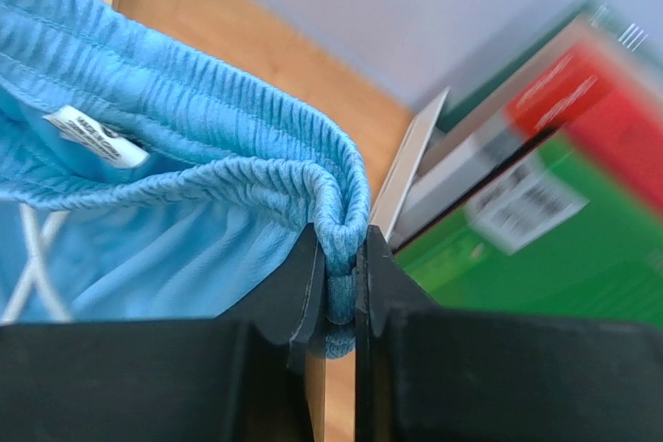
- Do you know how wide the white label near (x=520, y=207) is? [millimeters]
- Approx. 75 mm.
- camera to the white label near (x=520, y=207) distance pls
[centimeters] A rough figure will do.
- Approx. 35 cm.
